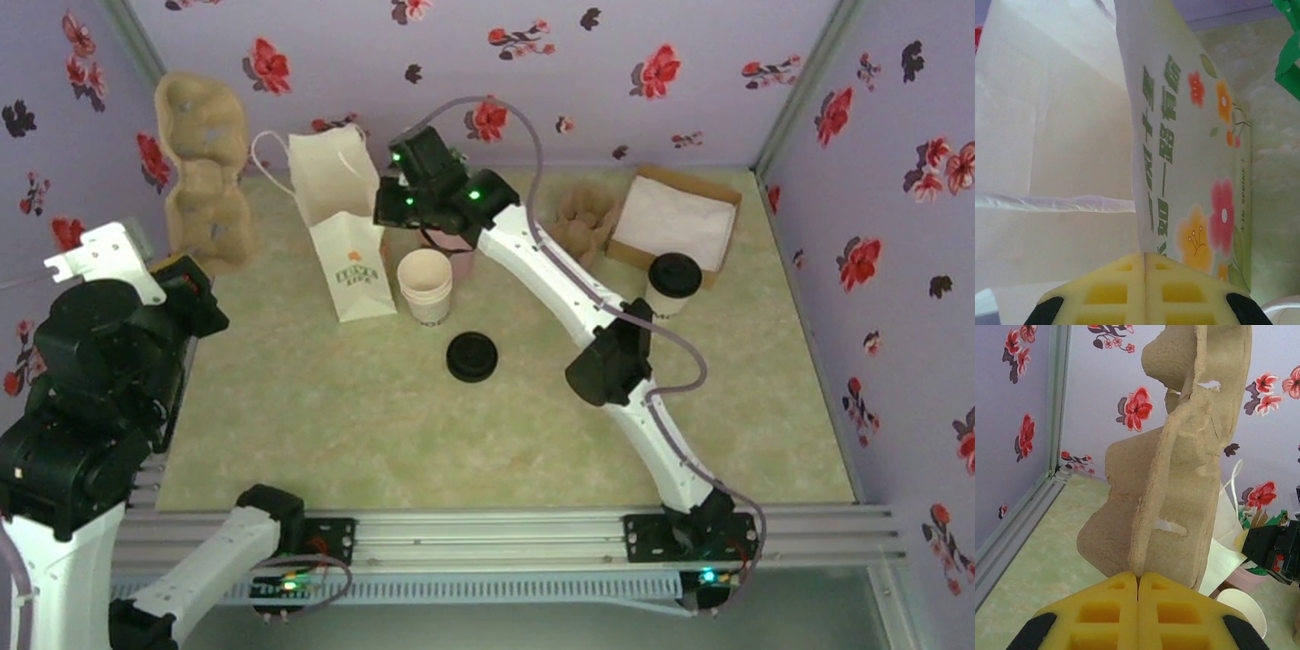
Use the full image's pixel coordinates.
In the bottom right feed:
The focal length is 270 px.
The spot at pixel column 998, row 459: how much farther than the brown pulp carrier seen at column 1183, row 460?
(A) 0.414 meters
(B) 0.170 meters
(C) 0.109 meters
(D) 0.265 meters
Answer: (A)
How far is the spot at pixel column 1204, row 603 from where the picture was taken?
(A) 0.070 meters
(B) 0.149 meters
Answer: (A)
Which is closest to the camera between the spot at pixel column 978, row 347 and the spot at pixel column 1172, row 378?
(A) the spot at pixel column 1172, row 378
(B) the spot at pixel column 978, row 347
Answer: (A)
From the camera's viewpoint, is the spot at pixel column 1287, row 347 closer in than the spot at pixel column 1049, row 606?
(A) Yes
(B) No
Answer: (B)
